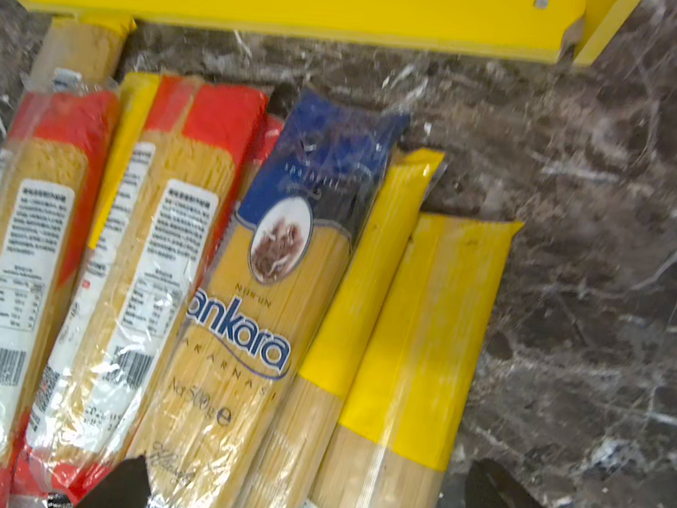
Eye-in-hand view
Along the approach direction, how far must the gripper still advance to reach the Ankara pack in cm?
13.8

